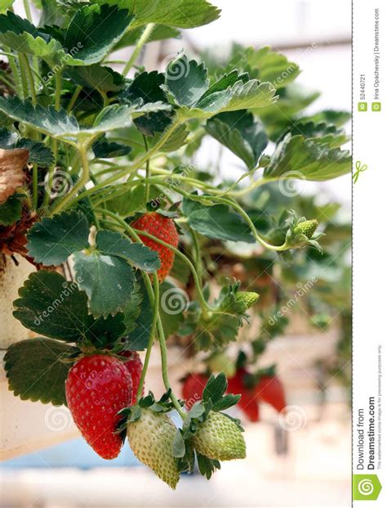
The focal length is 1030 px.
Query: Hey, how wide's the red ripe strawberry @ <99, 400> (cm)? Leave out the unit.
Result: 2.9
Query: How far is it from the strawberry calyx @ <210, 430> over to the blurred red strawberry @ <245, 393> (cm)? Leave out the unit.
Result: 40.4
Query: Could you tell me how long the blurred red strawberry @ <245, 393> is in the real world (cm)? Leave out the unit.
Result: 4.4
